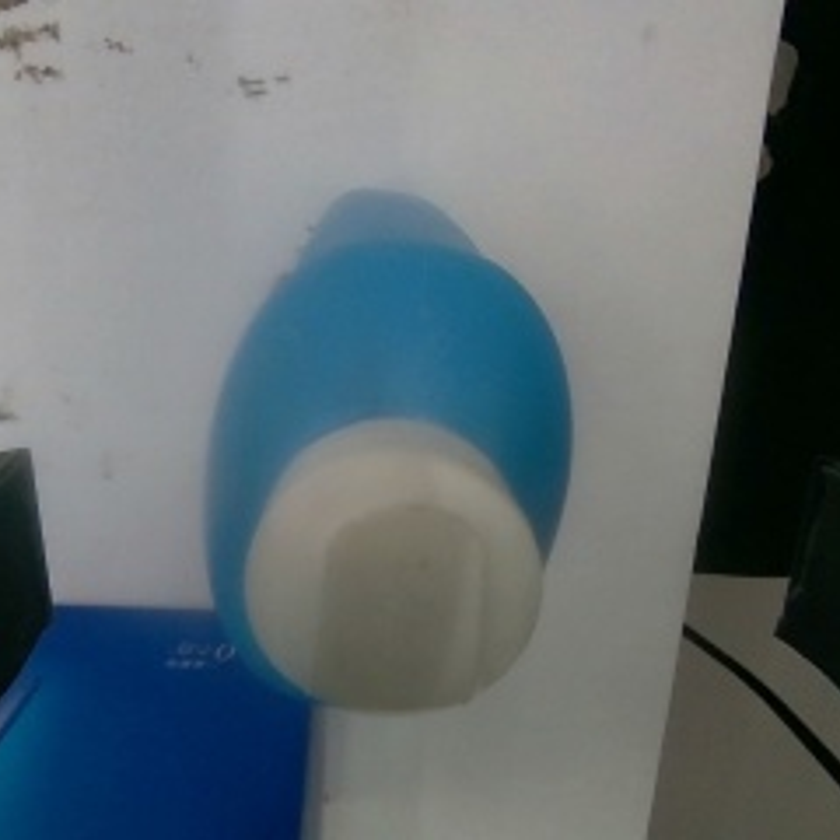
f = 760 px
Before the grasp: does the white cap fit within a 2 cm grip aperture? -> No
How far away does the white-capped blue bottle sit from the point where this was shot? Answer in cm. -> 8.9
